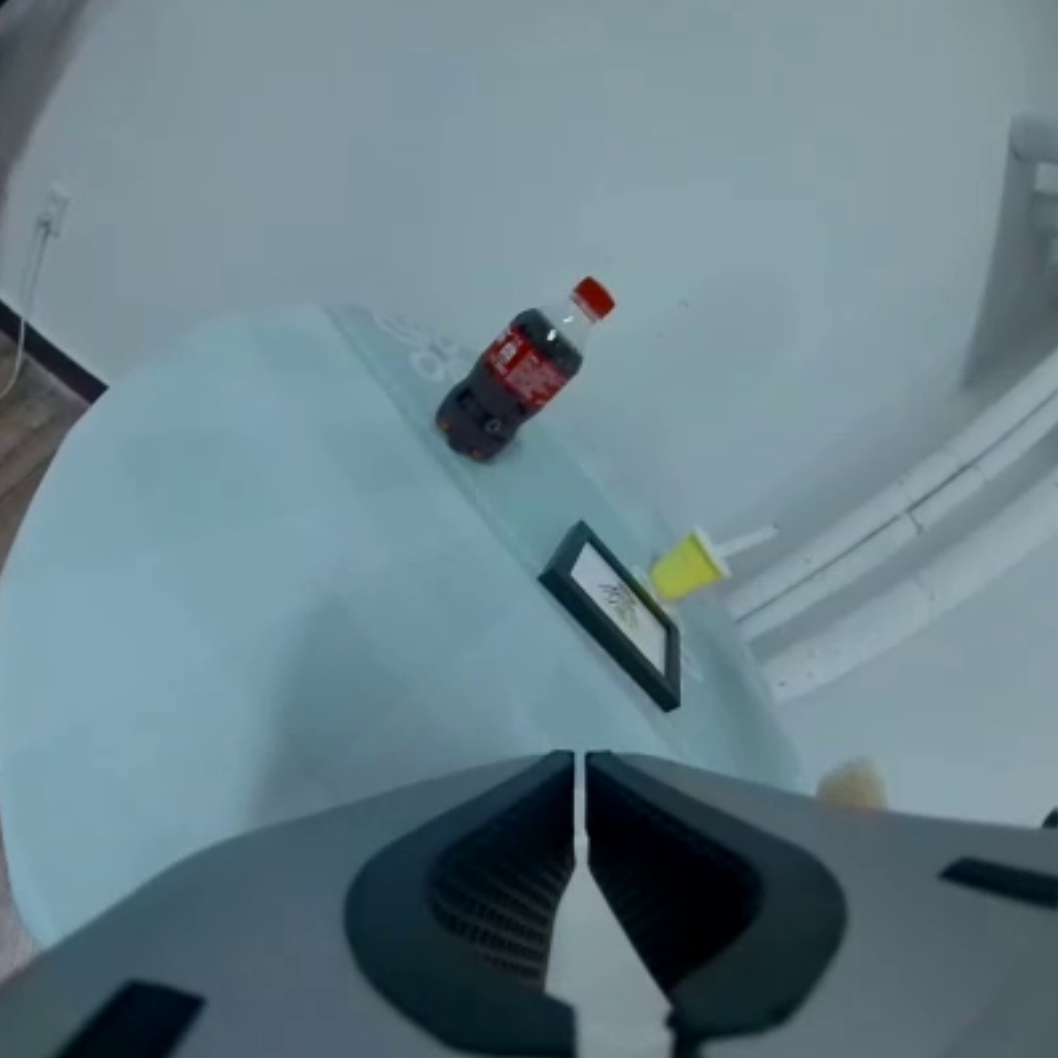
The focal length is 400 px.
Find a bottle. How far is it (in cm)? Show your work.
Pixel: (535, 357)
Edge pixels: (499, 338), (554, 393)
Span in the image = √((554 − 499)² + (393 − 338)²) = 78 px
True span ≈ 5.5 cm
Depth = focal length × true span / span in the image = 400 × 5.5 / 78 = 28.2 cm
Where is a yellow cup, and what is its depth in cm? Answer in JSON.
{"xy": [687, 564], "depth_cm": 45.0}
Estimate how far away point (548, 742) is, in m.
0.199
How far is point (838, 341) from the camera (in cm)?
71.1
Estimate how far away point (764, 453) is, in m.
0.887
